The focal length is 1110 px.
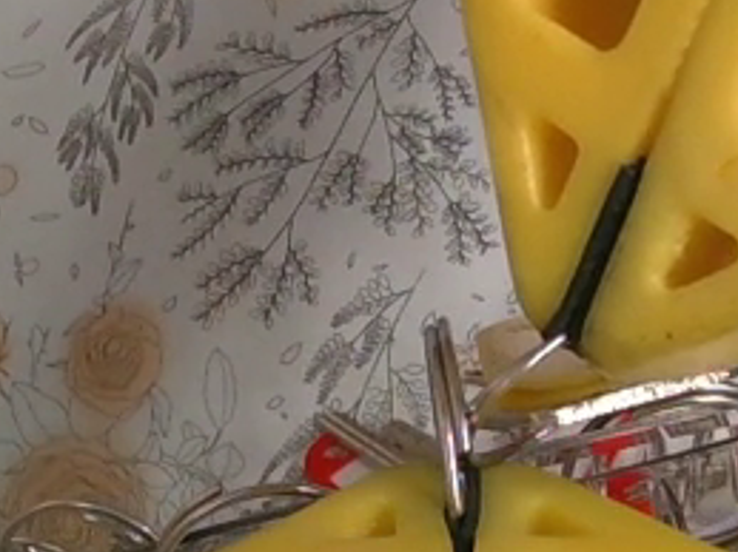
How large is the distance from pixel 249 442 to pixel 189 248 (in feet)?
0.183

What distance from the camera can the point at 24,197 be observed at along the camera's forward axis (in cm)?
32.5

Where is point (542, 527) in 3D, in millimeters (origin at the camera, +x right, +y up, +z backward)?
(13, -18, -84)

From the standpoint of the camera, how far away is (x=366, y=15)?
1.054 feet

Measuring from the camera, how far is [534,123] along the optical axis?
0.079 meters

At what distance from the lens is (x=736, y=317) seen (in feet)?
0.231

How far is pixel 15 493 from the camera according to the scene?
30.3 centimetres

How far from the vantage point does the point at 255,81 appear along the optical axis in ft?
1.056

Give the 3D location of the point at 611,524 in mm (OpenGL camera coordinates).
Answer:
(17, -17, -81)

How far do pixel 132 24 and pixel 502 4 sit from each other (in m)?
0.273

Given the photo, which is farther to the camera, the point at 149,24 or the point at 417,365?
the point at 149,24

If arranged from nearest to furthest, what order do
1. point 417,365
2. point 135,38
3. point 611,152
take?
point 611,152 < point 417,365 < point 135,38

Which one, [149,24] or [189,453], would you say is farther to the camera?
[149,24]

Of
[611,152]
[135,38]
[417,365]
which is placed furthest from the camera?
[135,38]

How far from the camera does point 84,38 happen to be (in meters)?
0.335

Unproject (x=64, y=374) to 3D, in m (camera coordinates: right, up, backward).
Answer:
(-0.081, -0.025, -0.309)

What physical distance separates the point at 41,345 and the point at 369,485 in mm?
241

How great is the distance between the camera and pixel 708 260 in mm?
75

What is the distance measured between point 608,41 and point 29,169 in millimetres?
269

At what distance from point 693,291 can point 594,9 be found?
2.4 centimetres

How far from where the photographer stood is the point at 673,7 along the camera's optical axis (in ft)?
0.224

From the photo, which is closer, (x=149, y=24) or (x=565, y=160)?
(x=565, y=160)

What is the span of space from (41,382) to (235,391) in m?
0.054
